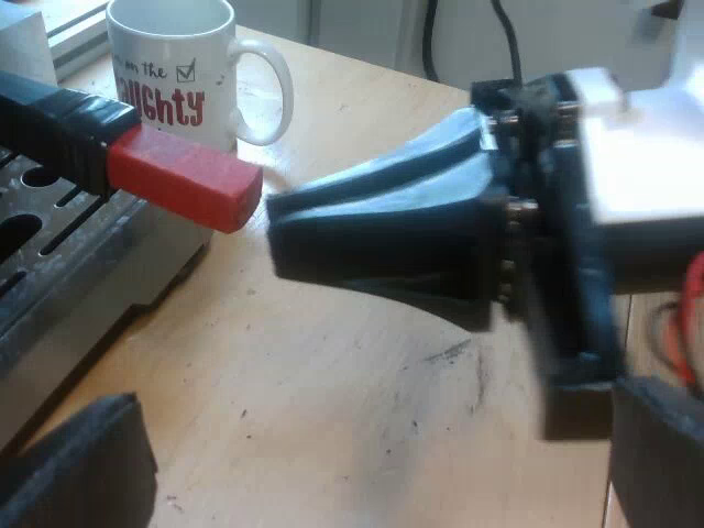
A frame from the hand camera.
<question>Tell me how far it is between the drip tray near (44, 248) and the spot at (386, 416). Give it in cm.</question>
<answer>18.2</answer>
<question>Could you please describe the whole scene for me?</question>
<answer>A dark robotic gripper on the right points towards a black bar with a red end on the left, above a pale wooden surface. A white mug with printed lettering stands behind the bar, and a slotted metal tray is at the left edge. Dark gripper fingers show in the two lower corners.</answer>
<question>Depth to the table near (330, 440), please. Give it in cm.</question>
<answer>32.2</answer>
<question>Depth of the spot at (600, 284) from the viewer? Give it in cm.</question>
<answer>15.1</answer>
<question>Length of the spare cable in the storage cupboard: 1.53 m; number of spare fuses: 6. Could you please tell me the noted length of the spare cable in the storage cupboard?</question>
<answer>1.53 m</answer>
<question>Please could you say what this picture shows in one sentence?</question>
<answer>It shows a robotic gripper near a red-ended black bar, with a mug and a slotted metal tray on a wooden surface.</answer>
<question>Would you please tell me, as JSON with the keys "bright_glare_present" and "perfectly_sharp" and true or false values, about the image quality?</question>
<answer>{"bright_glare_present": true, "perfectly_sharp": false}</answer>
